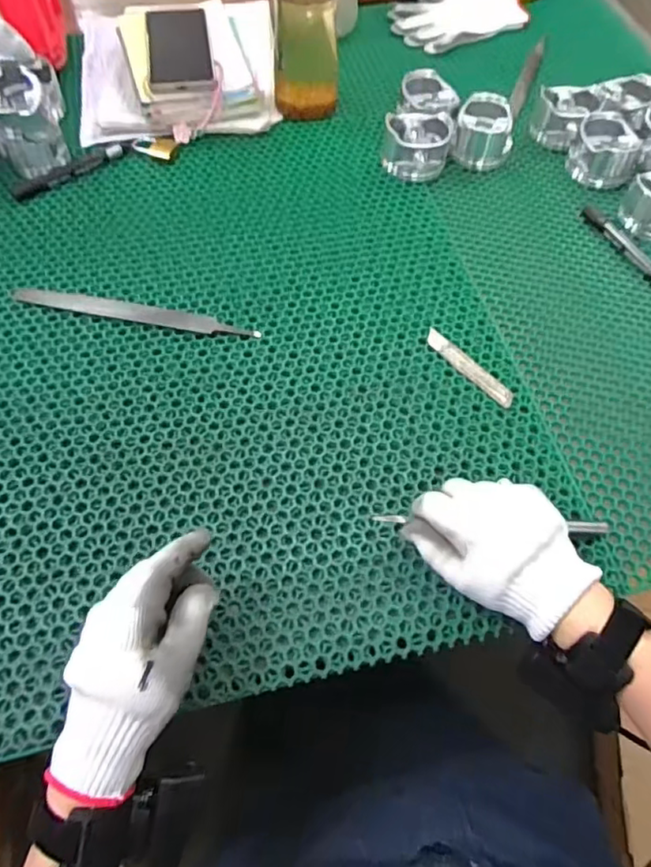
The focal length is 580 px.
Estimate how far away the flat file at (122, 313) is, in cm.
56.1
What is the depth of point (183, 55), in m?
0.69
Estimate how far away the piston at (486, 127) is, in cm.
68.7
